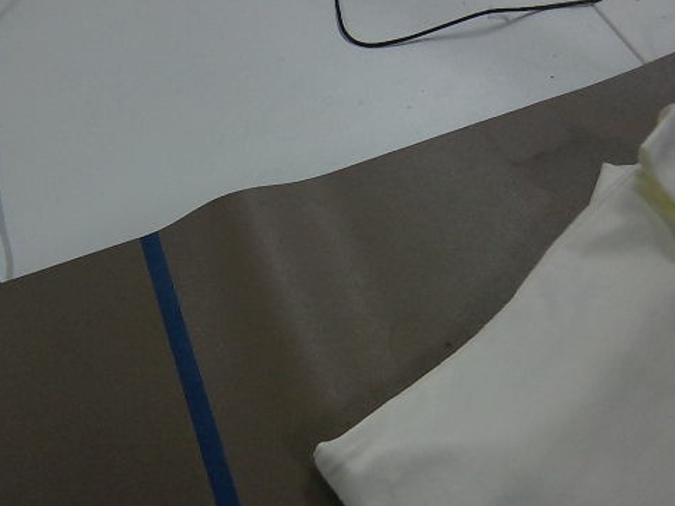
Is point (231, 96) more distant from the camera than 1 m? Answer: no
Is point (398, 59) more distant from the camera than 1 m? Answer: no
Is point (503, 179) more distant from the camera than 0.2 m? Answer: yes
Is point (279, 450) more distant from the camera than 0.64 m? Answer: no
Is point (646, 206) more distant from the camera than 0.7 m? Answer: no
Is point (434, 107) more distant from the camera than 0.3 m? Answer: yes
